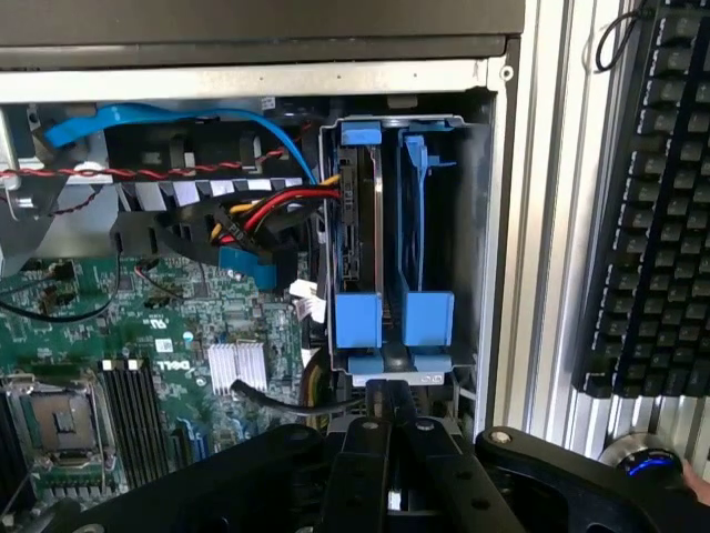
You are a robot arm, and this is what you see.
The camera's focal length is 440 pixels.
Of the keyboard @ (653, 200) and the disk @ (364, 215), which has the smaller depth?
disk
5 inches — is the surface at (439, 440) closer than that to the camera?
yes
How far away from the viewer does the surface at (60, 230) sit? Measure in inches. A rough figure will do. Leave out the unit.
13
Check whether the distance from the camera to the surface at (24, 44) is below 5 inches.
no
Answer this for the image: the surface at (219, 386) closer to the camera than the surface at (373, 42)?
no
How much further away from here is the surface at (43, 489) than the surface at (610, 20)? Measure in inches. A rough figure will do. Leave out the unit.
3
